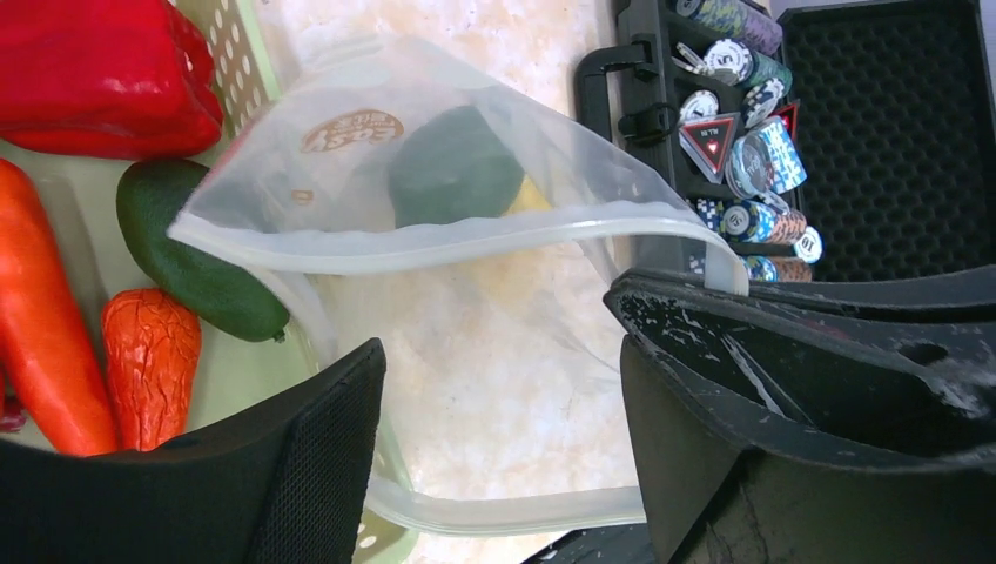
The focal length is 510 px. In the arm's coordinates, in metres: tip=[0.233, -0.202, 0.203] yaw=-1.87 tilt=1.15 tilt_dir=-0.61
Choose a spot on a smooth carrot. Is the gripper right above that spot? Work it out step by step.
Smooth carrot: pixel (46, 351)
Where the gripper would land: (329, 363)
Error right in the picture ~ -0.123 m
Error up in the picture ~ 0.002 m
Picture right, in the arm's axes = (cos(yaw), sin(yaw)) = (cos(-1.87), sin(-1.87)) = (-0.295, -0.956)
Picture up, in the arm's axes = (-sin(yaw), cos(yaw)) = (0.956, -0.295)
Move = error right * picture right + error up * picture up = -0.123 * (-0.295, -0.956) + 0.002 * (0.956, -0.295) = (0.038, 0.117) m
Target = tip + move = (0.233, -0.202) + (0.038, 0.117) = (0.271, -0.085) m
Length of the move = sqrt(0.038**2 + 0.117**2) = 0.123 m
Lined up (within 0.02 m)? 0.123 >= 0.02, so no
